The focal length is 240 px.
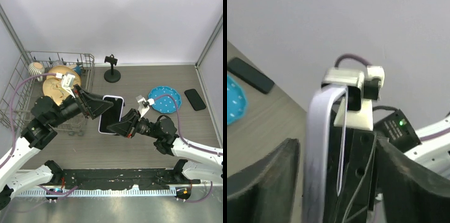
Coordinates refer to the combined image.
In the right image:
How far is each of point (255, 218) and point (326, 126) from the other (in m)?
0.063

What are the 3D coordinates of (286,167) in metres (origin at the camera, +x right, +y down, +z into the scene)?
(-0.024, 0.026, 0.113)

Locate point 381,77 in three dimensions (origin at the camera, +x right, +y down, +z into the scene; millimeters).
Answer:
(47, -38, 265)

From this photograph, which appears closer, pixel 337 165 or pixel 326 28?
pixel 337 165

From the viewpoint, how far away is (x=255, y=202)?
2.88 inches

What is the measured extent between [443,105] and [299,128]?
1.485 ft

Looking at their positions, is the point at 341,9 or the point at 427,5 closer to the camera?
the point at 427,5

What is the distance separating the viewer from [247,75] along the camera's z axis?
75.9cm

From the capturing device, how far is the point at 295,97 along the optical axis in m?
0.878

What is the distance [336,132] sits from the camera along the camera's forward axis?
24.0cm

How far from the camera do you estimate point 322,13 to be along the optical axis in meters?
0.744

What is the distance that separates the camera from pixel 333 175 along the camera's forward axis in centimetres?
21.6

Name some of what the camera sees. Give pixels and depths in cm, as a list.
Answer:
- phone (250, 75): 76.7 cm

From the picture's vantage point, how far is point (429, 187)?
75 millimetres

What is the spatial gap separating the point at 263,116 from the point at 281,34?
293mm

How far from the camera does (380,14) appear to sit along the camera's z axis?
693mm

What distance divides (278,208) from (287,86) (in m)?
0.802
